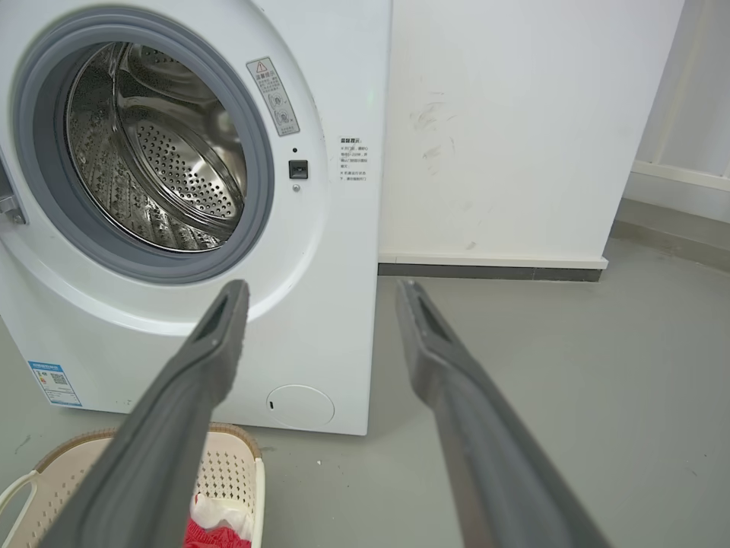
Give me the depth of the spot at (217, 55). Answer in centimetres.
37.6 cm
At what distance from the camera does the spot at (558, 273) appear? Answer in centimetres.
115.8 cm
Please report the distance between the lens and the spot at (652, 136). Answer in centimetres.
141.1 cm
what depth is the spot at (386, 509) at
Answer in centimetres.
58.2 cm
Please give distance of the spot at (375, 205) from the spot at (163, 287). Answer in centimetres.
33.2 cm
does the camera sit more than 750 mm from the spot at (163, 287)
no
